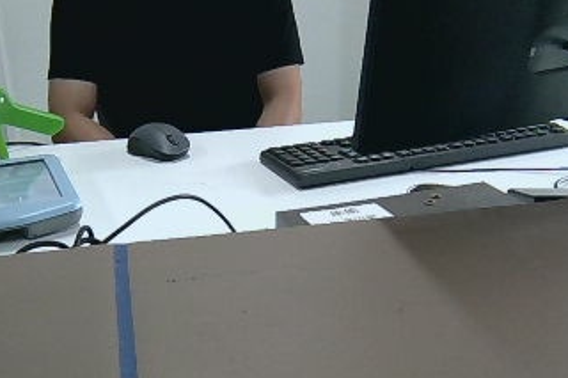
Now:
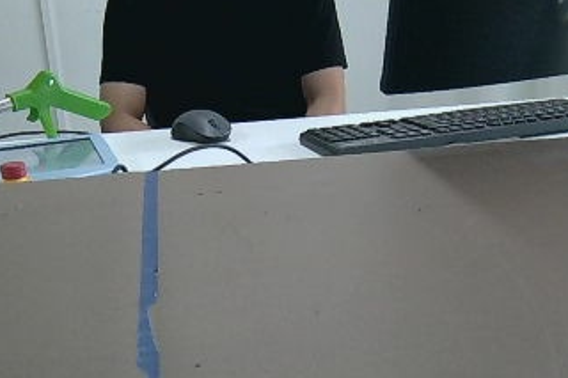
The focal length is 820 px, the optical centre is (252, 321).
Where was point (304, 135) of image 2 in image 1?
[264, 154]
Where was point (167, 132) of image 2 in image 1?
[123, 144]
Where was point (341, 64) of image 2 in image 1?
[298, 62]
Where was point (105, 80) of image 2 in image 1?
[54, 76]
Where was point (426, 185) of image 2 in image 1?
[405, 272]
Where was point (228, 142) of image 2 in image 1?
[186, 160]
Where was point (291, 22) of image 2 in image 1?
[247, 19]
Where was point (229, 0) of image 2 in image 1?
out of view
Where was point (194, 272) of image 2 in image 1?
out of view
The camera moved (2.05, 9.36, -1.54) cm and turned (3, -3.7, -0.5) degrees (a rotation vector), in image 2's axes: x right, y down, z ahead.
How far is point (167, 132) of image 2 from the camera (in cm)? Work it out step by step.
Match in image 1: (123, 144)
Lens distortion: small
With the camera's turn undone = (123, 144) rotated by (-3, 3.7, 0.5) degrees = (179, 189)
Parallax in y = 189 − 132 = 57 px
Pixels from centre = 189 − 321 = -132 px
Depth = (focal length × move down − pixels from centre × move ahead) / parallax = (820 × 9.36 − (-132) × (-1.54)) / 57 = (7675.2 − 203.28) / 57 = 7471.92 / 57 = 131.1 cm
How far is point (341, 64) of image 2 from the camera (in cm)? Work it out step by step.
Match in image 1: (298, 62)
Lens distortion: small
With the camera's turn undone = (298, 62) rotated by (-3, 3.7, 0.5) degrees = (352, 108)
Parallax in y = 108 − 64 = 44 px
Pixels from centre = 108 − 321 = -213 px
Depth = (focal length × move down − pixels from centre × move ahead) / parallax = (820 × 9.36 − (-213) × (-1.54)) / 44 = (7675.2 − 328.02) / 44 = 7347.18 / 44 = 167.0 cm
